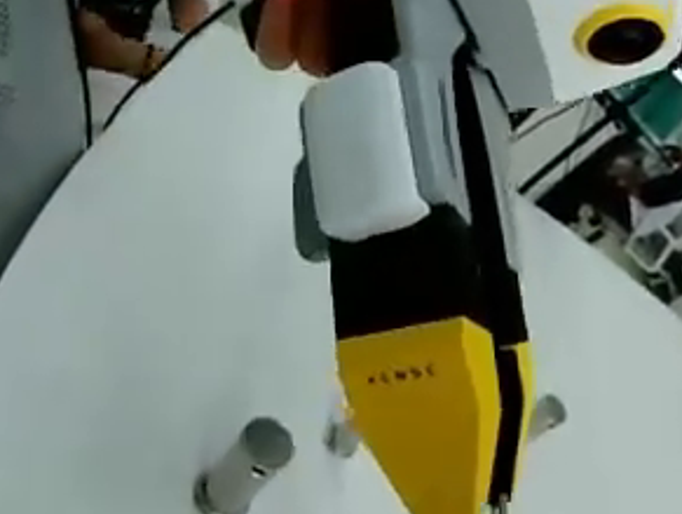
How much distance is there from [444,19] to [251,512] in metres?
0.202

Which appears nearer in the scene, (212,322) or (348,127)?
(348,127)

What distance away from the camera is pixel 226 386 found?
239 mm

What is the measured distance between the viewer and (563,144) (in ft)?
6.594

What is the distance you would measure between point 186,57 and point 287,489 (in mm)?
383

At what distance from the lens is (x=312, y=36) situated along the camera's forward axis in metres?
0.130

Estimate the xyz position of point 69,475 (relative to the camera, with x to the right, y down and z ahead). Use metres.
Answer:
(-0.120, 0.078, 0.171)

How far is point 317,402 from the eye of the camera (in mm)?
259

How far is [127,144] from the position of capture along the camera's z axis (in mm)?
316

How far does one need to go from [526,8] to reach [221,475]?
181 mm

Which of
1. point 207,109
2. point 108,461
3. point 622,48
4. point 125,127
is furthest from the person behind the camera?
point 207,109

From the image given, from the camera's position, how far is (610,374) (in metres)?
0.457

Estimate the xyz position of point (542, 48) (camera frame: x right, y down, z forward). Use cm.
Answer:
(4.9, -5.9, 11.9)

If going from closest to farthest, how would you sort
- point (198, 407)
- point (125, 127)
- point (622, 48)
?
point (622, 48), point (198, 407), point (125, 127)

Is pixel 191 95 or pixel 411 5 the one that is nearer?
pixel 411 5

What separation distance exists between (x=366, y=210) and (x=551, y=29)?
73mm

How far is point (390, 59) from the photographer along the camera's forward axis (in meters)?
0.095

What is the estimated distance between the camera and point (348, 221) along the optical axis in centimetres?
8.9

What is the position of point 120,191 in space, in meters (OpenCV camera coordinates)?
(-0.139, -0.047, 0.288)

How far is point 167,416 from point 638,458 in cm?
42.1

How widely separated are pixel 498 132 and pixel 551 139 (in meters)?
2.120

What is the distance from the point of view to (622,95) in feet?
5.318
